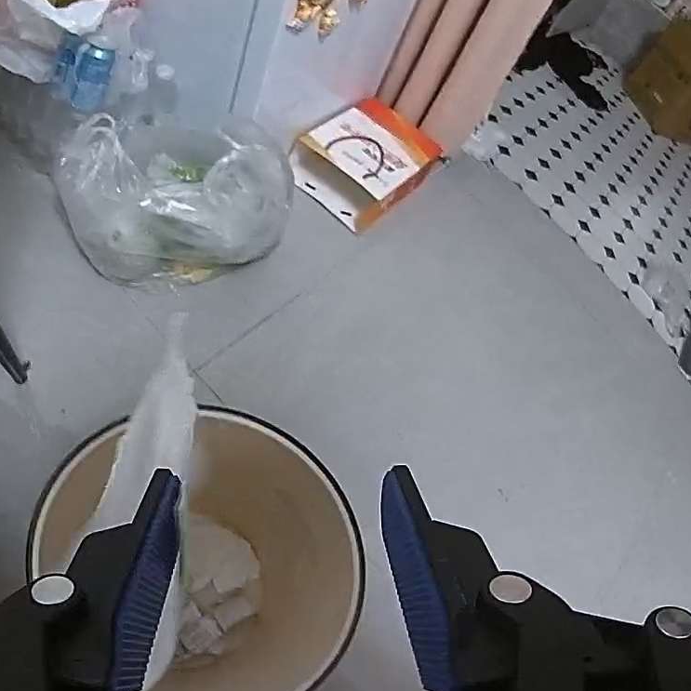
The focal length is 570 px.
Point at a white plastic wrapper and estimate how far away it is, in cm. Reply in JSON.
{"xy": [167, 203], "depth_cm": 82.0}
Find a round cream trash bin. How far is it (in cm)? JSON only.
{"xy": [266, 488], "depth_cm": 50.4}
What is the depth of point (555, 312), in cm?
116.1
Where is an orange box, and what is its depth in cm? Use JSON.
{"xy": [359, 161], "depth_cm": 106.8}
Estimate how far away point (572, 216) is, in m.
1.361
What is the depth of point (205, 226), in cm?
82.8
